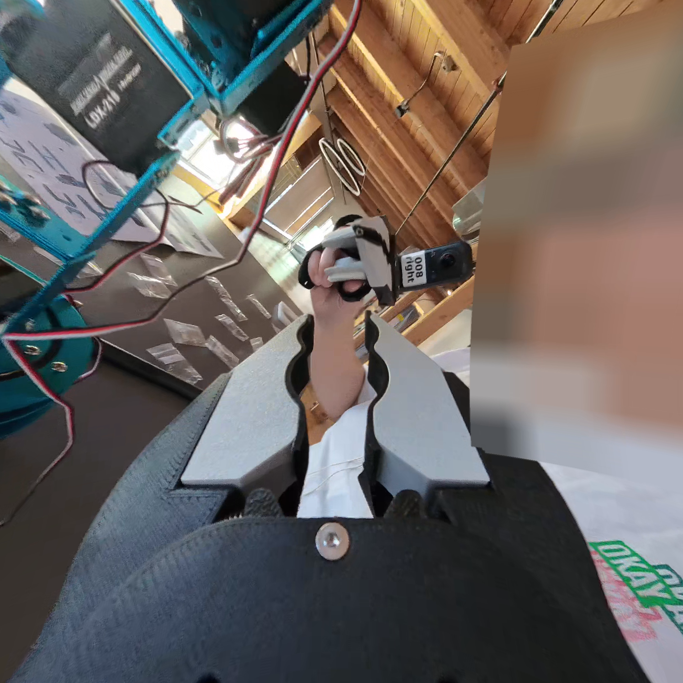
please estimate depth for the spot at (264,381)
Roughly is fine. Reply in plain English. Measured from the camera, the spot at (264,381) is 0.09 m away.
please estimate depth for the spot at (213,461)
Roughly is fine. Reply in plain English. Measured from the camera, the spot at (213,461) is 0.07 m away.
please estimate depth for the spot at (416,33)
Roughly is fine. Reply in plain English. Measured from the camera, the spot at (416,33) is 3.06 m away.
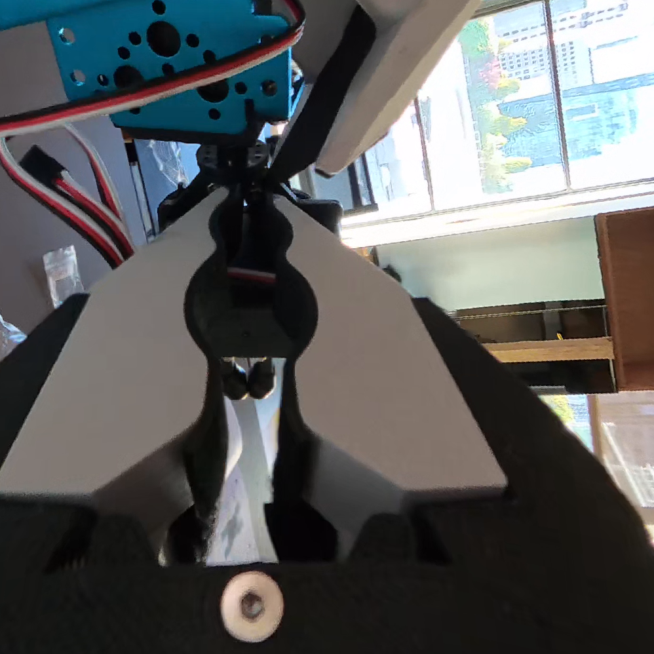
please estimate depth for the spot at (250,467)
Roughly is fine. Reply in plain English. Measured from the camera, the spot at (250,467) is 0.75 m away.
please estimate depth for the spot at (113,29)
Roughly is fine. Reply in plain English. Measured from the camera, the spot at (113,29) is 0.11 m away.
please estimate depth for the spot at (647,232)
Roughly is fine. Reply in plain English. Measured from the camera, the spot at (647,232) is 2.98 m away.
